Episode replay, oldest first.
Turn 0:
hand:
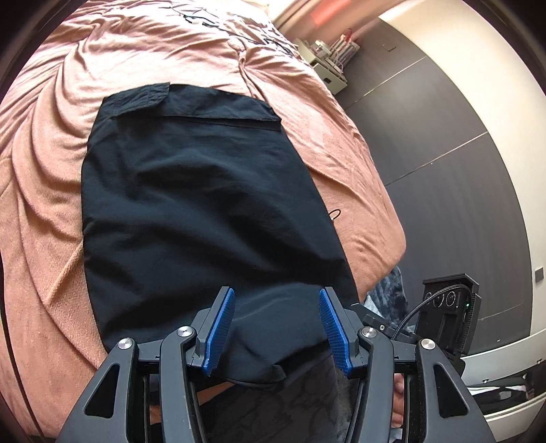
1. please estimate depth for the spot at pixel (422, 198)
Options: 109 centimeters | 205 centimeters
109 centimeters
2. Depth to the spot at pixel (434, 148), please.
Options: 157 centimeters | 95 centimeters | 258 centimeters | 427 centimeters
95 centimeters
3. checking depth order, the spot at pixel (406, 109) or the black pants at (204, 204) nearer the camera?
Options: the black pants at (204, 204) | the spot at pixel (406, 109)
the black pants at (204, 204)
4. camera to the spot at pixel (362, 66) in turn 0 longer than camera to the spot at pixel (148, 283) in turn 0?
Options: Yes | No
Yes
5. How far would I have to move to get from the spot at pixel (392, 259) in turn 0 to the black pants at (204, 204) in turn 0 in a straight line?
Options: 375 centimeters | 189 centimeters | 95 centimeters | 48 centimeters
48 centimeters
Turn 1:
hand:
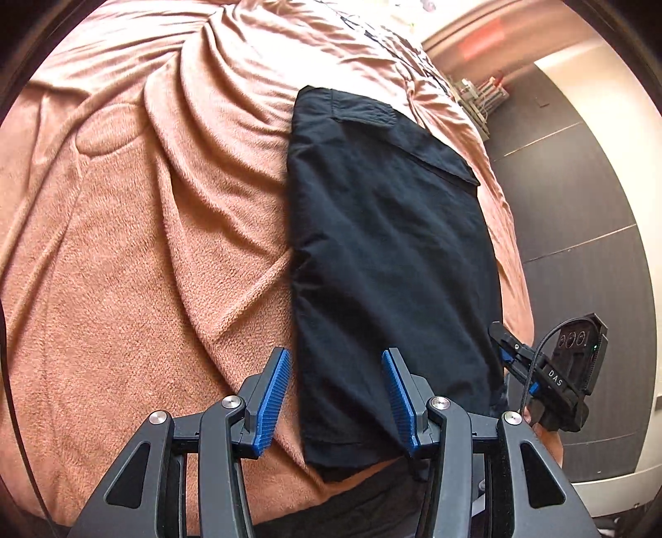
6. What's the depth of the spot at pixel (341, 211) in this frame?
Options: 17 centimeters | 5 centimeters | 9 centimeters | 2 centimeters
17 centimeters
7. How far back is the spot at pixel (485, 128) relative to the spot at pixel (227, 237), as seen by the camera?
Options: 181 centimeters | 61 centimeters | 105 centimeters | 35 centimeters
105 centimeters
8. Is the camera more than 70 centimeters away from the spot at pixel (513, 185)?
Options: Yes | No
Yes
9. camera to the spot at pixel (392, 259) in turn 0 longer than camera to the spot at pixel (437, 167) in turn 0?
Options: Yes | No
No
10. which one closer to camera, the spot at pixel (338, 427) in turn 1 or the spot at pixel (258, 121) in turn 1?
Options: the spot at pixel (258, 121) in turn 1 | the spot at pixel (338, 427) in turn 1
the spot at pixel (338, 427) in turn 1
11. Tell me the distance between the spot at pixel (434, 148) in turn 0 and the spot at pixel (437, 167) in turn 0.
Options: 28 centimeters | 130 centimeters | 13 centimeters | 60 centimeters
13 centimeters
